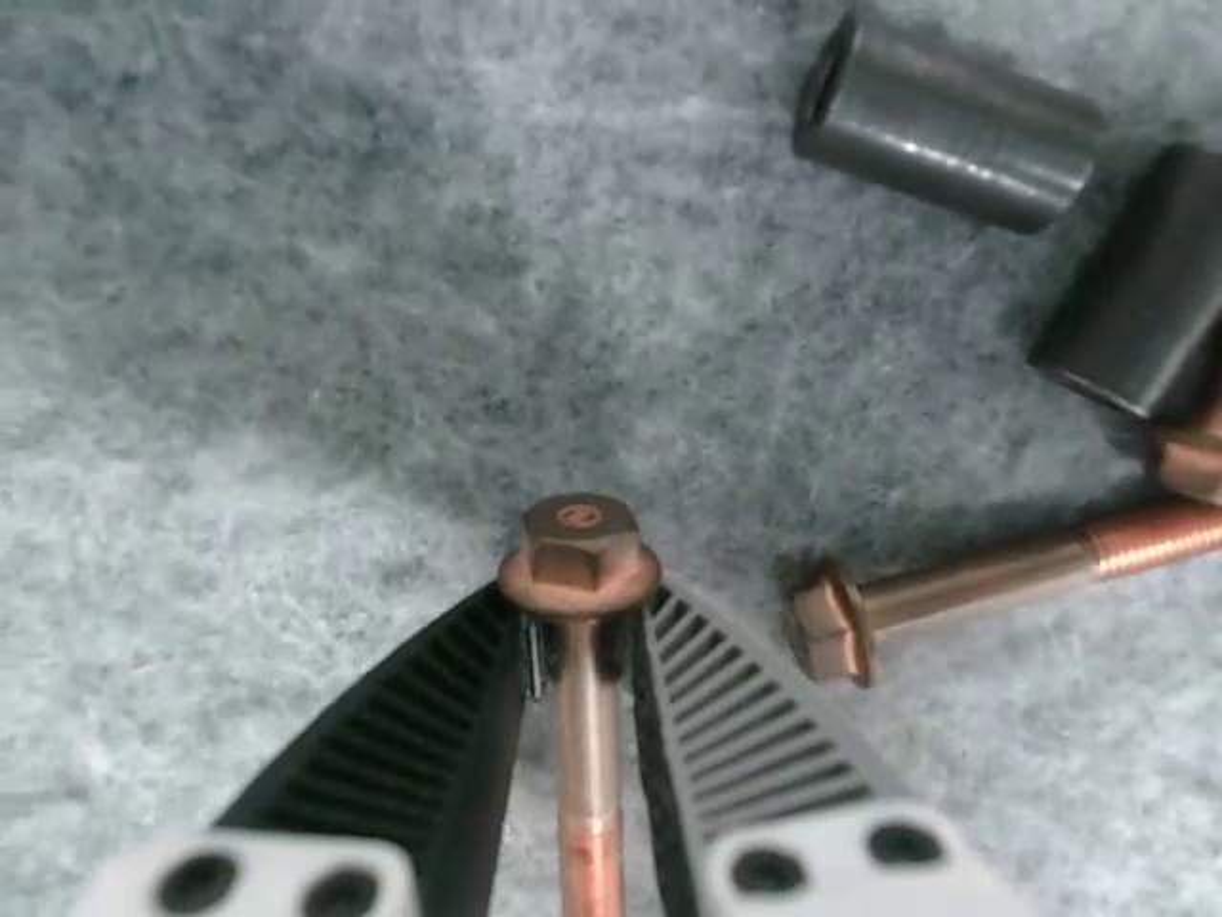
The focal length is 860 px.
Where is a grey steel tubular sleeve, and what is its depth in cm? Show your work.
Pixel: (909, 113)
Edge pixels: (810, 74), (1091, 174)
Size in the image = sqrt((1091 - 810)^2 + (174 - 74)^2) = 298 px
True size ≈ 3.7 cm
Depth = focal length * true size / size in the image = 860 * 3.7 / 298 = 10.7 cm
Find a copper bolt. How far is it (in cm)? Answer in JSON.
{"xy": [833, 619], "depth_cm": 12.8}
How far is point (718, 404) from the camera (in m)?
0.13
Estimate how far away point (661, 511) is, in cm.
13.5
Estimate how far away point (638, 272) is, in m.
0.12
